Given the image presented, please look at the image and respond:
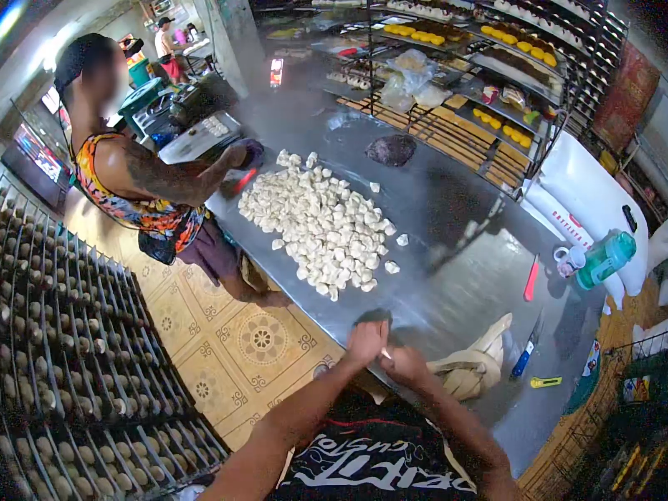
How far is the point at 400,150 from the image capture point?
0.880 metres

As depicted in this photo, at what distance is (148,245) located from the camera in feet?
2.459

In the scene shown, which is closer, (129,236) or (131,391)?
(131,391)

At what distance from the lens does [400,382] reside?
1.544ft

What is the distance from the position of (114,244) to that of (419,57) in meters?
2.767

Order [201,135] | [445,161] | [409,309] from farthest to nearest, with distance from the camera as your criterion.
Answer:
[201,135], [445,161], [409,309]

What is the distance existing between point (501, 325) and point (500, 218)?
1.250 feet

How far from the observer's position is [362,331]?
1.885 feet

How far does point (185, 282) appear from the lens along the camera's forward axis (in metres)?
1.646

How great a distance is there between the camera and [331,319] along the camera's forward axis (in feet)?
2.330

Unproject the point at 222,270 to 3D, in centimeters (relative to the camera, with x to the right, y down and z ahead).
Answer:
(-45.2, 8.1, 97.3)

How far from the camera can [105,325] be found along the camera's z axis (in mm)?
941

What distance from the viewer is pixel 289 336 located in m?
1.446

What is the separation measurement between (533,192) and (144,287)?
247.4cm

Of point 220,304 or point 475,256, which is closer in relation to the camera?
point 475,256

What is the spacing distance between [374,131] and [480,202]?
0.530 metres

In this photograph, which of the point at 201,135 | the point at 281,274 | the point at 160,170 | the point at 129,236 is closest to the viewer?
the point at 160,170

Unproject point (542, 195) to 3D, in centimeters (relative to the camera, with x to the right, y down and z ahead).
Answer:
(76.2, -20.3, 69.1)

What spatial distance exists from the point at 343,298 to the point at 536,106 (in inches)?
36.42

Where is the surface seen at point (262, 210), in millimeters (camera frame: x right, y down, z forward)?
(-245, -137, 850)

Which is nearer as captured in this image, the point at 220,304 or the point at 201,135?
the point at 201,135

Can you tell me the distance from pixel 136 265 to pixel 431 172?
7.513 feet

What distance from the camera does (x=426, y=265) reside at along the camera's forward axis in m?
0.722
